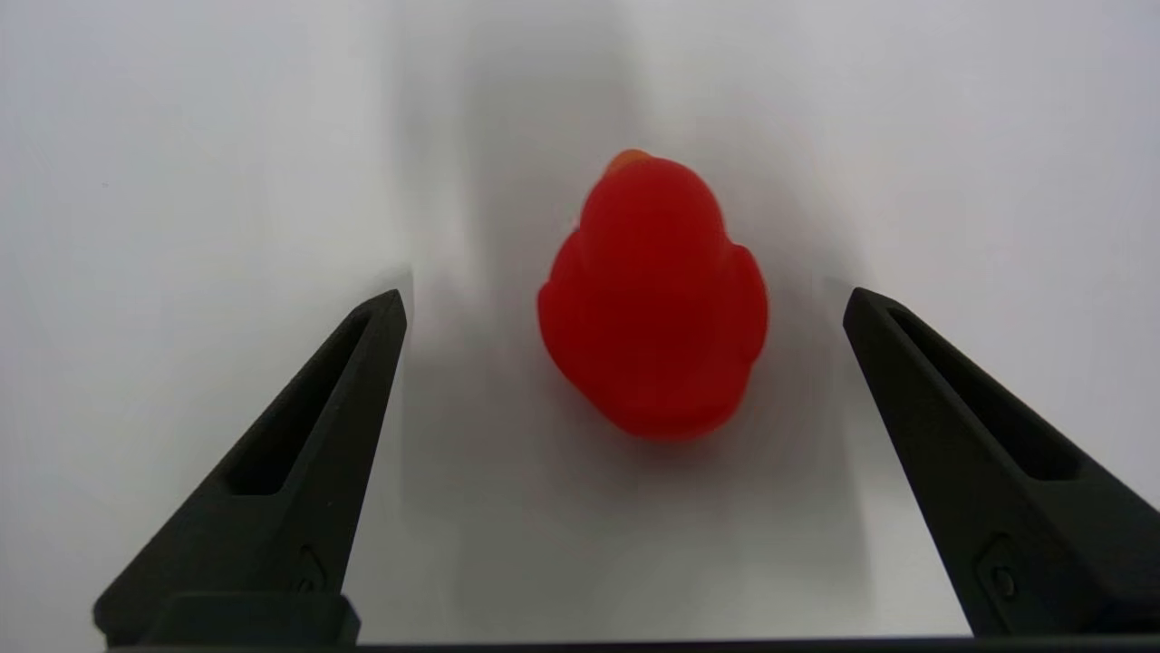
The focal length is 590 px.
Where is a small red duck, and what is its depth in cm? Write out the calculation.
Pixel: (654, 305)
Endpoints: (603, 413), (715, 201)
Apparent size = sqrt((715 - 603)^2 + (413 - 201)^2) = 240 px
Physical size: about 4.4 cm
Depth = focal length * physical size / apparent size = 590 * 4.4 / 240 = 10.8 cm
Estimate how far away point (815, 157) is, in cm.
14.6
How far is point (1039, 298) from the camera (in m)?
0.14
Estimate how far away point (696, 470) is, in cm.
12.7
